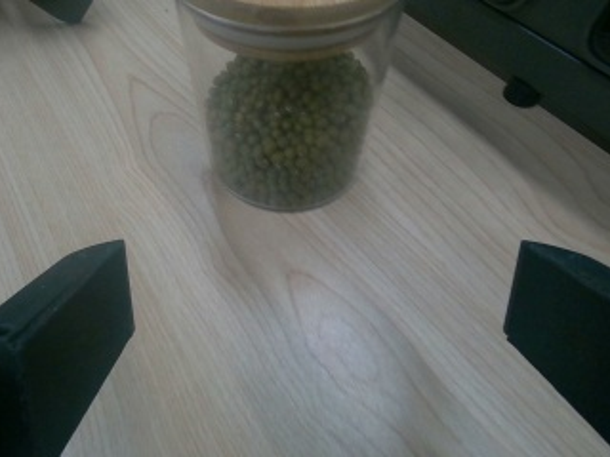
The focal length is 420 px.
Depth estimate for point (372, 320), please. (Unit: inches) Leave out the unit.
5
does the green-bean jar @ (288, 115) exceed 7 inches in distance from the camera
nope
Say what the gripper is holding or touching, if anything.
The gripper isn't holding anything.
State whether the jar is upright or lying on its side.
Upright.
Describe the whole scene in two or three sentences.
A clear jar with a wooden lid, partly filled with small round green beans, stands on a light wood-grain surface. Two dark gripper fingers come in from the left and right edges. Part of a dark object shows in the top right corner, and another dark bit is at the top left.
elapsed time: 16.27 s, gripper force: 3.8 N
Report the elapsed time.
16.27 s
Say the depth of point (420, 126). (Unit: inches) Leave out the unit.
7
